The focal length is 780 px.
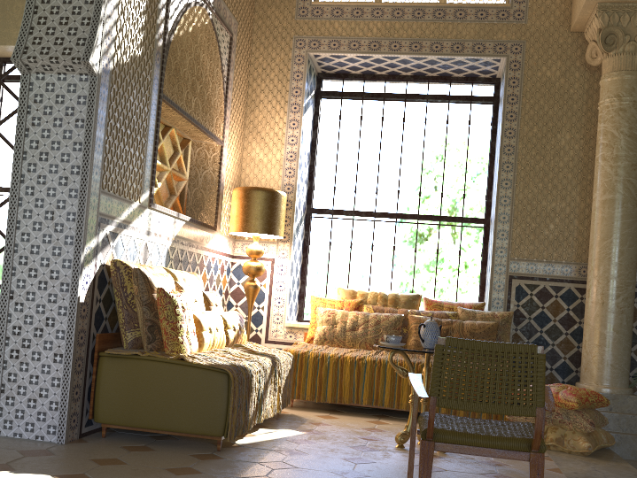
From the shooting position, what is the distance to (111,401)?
6.71 meters

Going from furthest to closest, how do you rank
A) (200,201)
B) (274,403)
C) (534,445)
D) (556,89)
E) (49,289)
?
(556,89), (200,201), (274,403), (49,289), (534,445)

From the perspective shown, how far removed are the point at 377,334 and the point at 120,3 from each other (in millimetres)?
5273

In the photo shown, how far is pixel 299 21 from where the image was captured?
38.2ft

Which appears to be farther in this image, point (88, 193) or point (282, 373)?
point (282, 373)

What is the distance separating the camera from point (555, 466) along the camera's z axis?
7.35 meters

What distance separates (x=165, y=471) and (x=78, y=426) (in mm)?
1304

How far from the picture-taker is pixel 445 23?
11.3 metres

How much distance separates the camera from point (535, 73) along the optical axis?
36.3ft

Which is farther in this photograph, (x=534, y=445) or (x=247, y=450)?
(x=247, y=450)

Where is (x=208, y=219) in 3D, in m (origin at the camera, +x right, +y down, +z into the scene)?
(-1.44, -0.25, 10.29)

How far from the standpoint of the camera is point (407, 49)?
447 inches

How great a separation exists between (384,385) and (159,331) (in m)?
3.60

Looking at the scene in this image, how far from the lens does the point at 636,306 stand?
10.6m

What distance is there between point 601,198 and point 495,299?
194 cm

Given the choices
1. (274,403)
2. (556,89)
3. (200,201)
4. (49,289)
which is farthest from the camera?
(556,89)

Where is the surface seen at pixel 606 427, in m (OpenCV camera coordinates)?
(3.45, 2.26, 9.41)

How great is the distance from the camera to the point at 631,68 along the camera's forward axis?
997cm

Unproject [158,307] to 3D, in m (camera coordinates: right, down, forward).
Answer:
(-1.42, 0.61, 6.91)

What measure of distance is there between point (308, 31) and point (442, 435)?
8.13 m

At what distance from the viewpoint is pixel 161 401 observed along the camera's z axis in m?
6.64

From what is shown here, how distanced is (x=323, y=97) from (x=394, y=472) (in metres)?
7.39

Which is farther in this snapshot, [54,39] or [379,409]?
[379,409]
